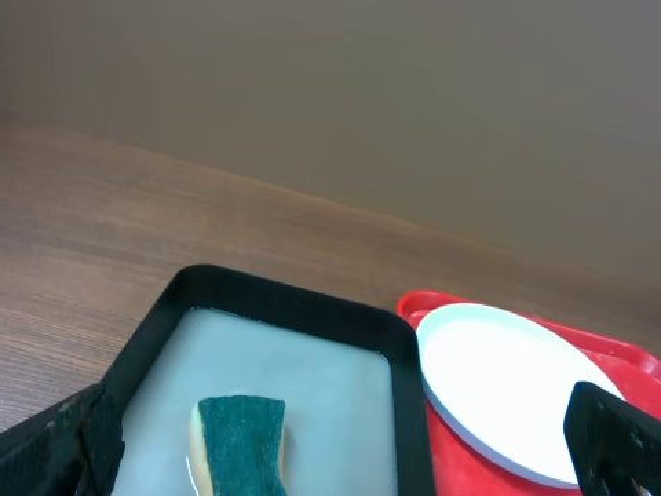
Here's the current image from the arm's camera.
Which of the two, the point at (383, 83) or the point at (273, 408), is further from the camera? The point at (383, 83) is the farther one.
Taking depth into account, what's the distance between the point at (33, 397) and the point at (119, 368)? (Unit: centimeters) Around 5.9 centimetres.
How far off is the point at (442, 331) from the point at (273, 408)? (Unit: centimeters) Around 20.4 centimetres, point to point.
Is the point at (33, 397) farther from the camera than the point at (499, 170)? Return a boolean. False
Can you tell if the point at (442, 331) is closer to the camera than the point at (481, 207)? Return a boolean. True
